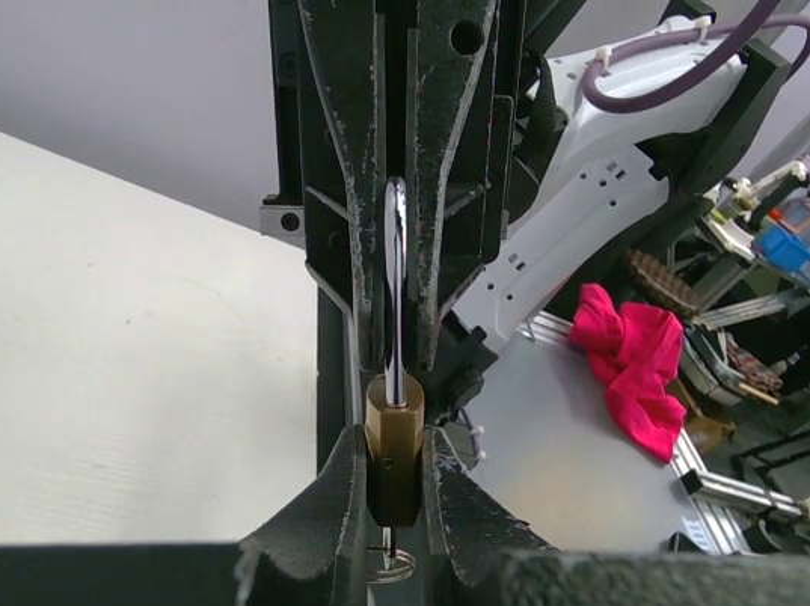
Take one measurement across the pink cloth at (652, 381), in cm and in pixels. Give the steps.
Physical span ≈ 26.1 cm
Endpoints: (603, 288), (679, 433)
Span in pixels = √((679 − 603)² + (433 − 288)²) = 164 px
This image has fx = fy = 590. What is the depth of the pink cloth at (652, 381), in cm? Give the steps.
Depth = focal length × physical span / span in pixels = 590 × 26.1 / 164 = 93.9 cm
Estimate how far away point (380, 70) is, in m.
0.141
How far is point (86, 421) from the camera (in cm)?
43.7
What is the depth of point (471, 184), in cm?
17.5
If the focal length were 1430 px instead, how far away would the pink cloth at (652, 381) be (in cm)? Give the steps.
Depth = focal length × physical span / span in pixels = 1430 × 26.1 / 164 = 227.6 cm
